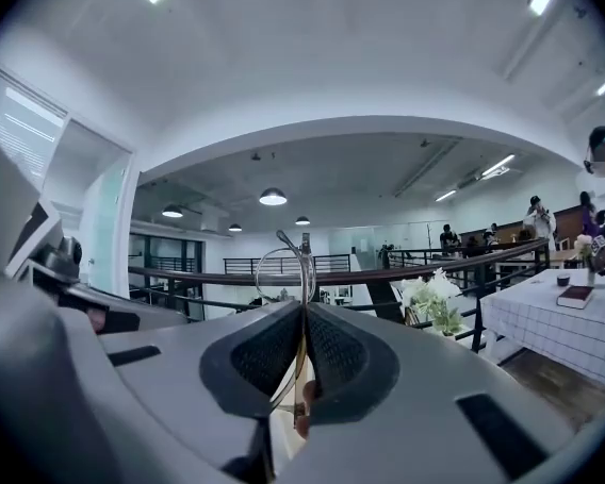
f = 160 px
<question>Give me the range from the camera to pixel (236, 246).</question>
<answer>around 288.7 inches</answer>
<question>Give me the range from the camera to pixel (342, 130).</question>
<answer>around 45.0 inches</answer>
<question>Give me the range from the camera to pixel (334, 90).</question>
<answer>around 40.7 inches</answer>
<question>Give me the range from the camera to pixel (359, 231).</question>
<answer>around 272.4 inches</answer>
